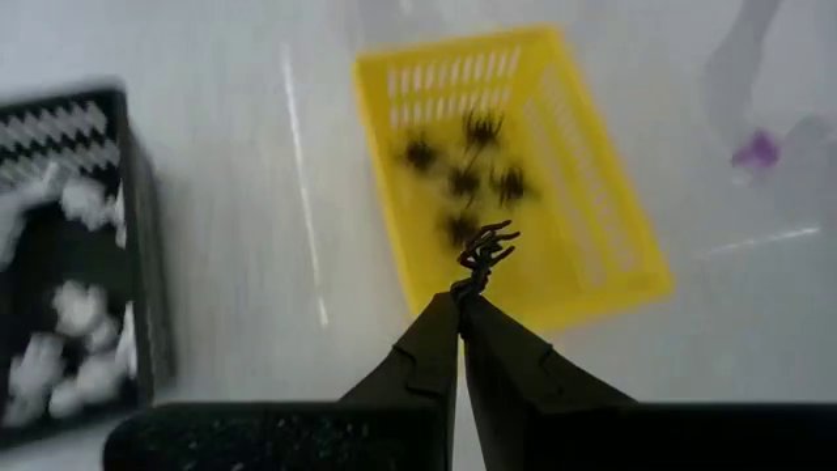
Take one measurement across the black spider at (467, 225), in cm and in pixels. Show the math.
True size ≈ 1.9 cm
Opposite edges: (448, 234), (478, 221)
Size in pixels = √((478 − 448)² + (234 − 221)²) = 33 px
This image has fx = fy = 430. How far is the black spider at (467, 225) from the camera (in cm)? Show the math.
Depth = focal length × true size ÷ size in pixels = 430 × 1.9 ÷ 33 = 24.8 cm
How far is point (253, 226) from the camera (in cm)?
23.8
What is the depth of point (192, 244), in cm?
23.2
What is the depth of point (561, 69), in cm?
22.0
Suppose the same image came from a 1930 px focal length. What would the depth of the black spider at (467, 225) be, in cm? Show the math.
Depth = focal length × true size ÷ size in pixels = 1930 × 1.9 ÷ 33 = 111.1 cm
